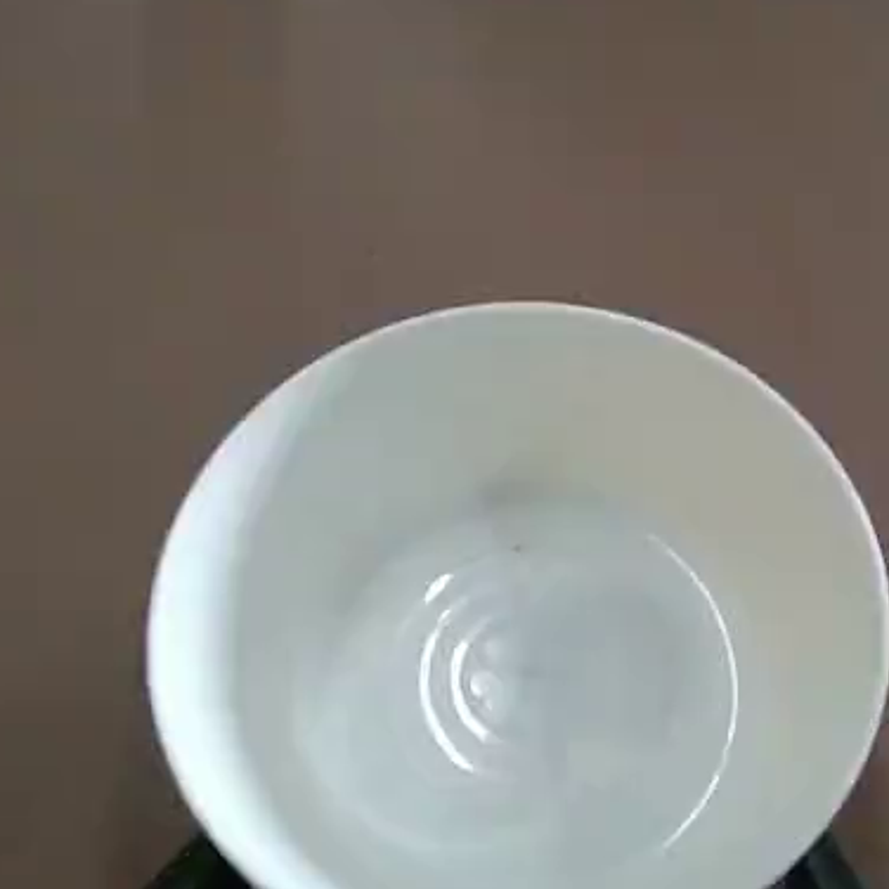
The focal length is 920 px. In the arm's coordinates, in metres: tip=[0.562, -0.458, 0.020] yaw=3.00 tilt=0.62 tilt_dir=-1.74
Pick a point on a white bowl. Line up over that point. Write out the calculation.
White bowl: pixel (518, 641)
Where the gripper would land: (524, 852)
Error right in the picture ≈ -0.002 m
Error up in the picture ≈ 0.042 m
Picture right, in the arm's axes = (cos(yaw), sin(yaw)) = (cos(3.00), sin(3.00)) = (-0.990, 0.141)
Picture up, in the arm's axes = (-sin(yaw), cos(yaw)) = (-0.141, -0.990)
Move = error right × picture right + error up × picture up = -0.002 × (-0.990, 0.141) + 0.042 × (-0.141, -0.990) = (-0.004, -0.042) m
Target = tip + move = (0.562, -0.458) + (-0.004, -0.042) = (0.558, -0.500) m
Length of the move = √((-0.004)² + (-0.042)²) = 0.042 m
Lined up already (within 0.02 m)? 0.042 ≥ 0.02, so no
